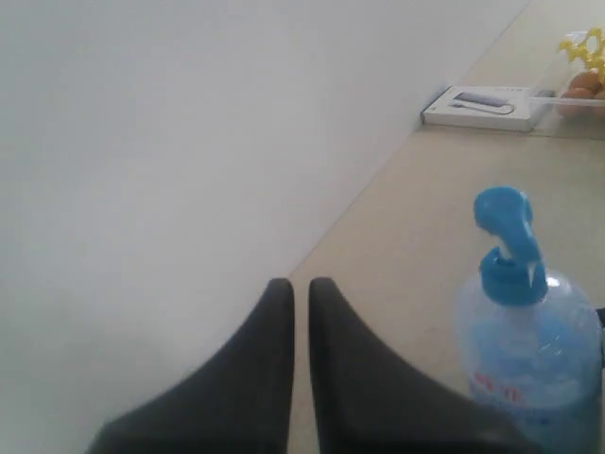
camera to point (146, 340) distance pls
roughly 49.8 cm
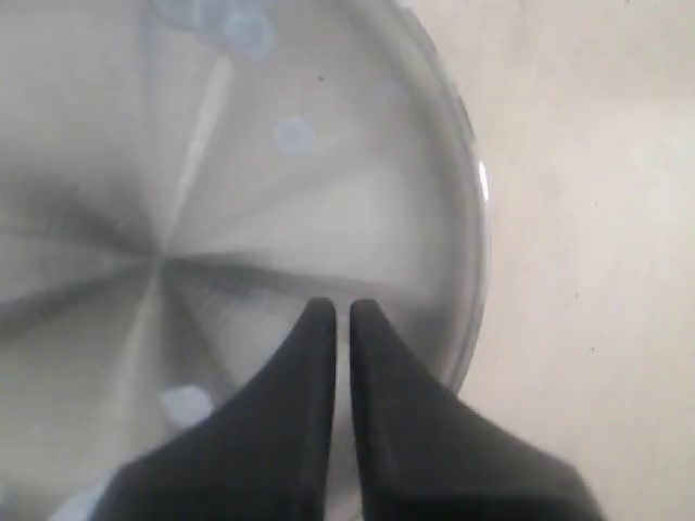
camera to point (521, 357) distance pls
roughly 21.2 cm
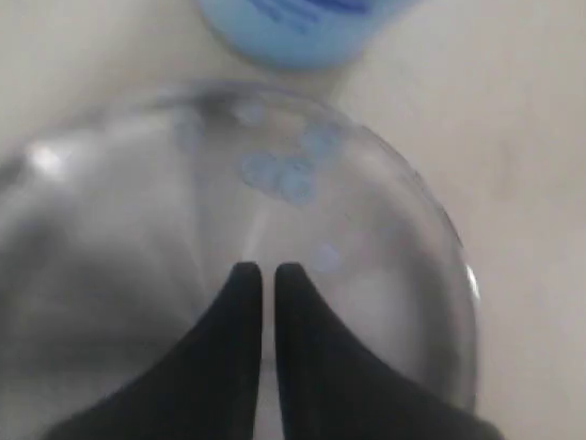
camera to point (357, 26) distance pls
roughly 17.6 cm
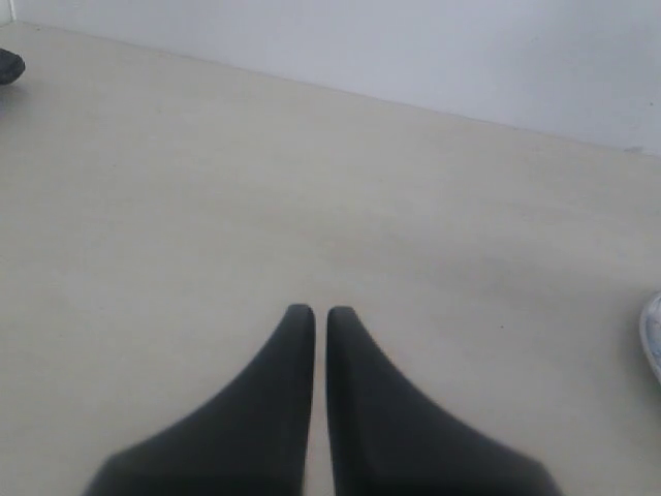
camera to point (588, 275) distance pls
roughly 42.9 cm
